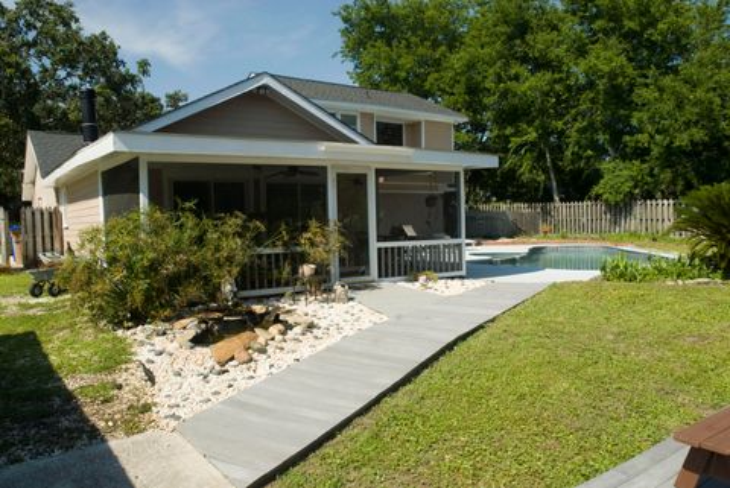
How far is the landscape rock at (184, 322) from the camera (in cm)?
742.6
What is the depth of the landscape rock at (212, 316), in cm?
744.1
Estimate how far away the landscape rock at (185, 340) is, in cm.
673.4
